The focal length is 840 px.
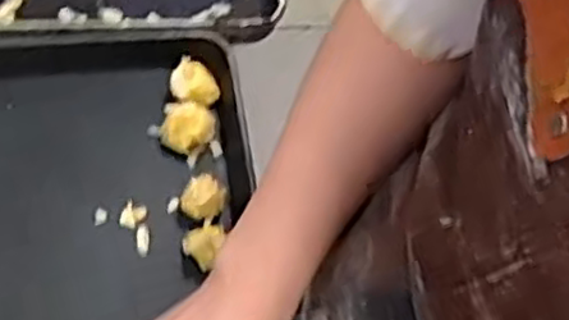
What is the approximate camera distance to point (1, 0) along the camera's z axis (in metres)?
0.640

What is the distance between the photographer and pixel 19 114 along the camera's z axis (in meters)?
0.608

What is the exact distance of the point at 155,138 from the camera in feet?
2.020

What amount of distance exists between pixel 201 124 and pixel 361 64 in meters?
0.188

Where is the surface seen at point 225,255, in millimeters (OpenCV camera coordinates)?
(-32, 51, 451)

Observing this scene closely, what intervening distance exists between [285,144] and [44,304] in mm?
238

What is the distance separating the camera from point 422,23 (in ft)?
1.303

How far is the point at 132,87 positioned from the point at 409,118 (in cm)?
26.1

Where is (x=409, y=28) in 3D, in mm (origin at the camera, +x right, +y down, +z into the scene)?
(56, -59, 402)

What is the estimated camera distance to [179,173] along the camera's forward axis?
617 millimetres

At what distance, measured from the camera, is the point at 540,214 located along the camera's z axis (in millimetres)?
268

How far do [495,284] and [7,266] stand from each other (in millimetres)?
399

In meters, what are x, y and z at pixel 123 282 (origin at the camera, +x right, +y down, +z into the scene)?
(-0.114, 0.086, 0.583)

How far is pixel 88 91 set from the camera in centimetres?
62.0

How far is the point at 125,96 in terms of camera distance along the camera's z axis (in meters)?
0.625

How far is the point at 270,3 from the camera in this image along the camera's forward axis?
0.671 m

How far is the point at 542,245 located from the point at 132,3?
0.454m
